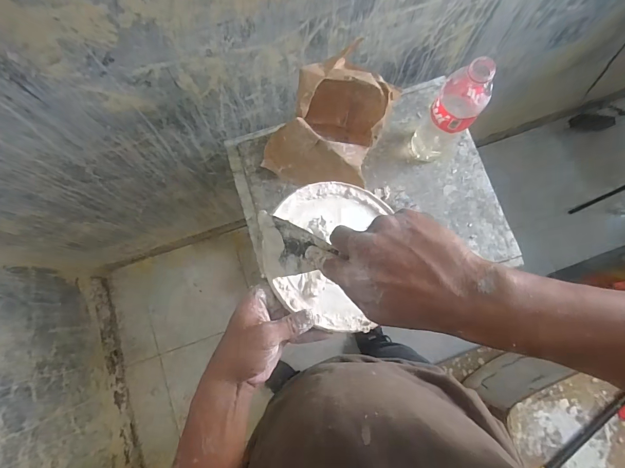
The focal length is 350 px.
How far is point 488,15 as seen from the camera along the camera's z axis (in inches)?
27.09

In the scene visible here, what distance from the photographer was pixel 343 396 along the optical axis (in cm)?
35.2

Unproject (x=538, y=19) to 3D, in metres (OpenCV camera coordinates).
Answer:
(0.503, -0.477, 0.769)

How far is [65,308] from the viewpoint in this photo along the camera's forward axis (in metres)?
1.14

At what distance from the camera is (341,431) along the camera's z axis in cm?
30.0

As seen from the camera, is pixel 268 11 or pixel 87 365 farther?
pixel 87 365

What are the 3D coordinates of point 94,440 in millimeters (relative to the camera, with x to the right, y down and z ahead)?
(-680, 645, 1082)

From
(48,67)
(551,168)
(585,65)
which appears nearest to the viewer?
(48,67)

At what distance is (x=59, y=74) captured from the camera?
0.48 metres

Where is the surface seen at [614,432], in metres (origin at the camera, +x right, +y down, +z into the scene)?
(0.675, 0.445, 0.774)

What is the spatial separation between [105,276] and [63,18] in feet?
3.88

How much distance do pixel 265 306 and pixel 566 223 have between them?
1.64 meters

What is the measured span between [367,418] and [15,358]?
1019mm

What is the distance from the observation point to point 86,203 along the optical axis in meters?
0.85

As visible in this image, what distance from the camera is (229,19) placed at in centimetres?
49.3

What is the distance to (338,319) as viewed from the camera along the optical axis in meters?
0.38

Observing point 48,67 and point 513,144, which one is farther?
point 513,144

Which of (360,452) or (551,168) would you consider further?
(551,168)

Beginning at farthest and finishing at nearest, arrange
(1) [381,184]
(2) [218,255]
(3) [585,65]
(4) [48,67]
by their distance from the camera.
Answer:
1. (2) [218,255]
2. (3) [585,65]
3. (1) [381,184]
4. (4) [48,67]

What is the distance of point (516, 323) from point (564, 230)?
5.347 ft

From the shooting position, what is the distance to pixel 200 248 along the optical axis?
56.27 inches

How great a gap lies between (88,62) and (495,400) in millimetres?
1424

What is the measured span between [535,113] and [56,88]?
4.861ft
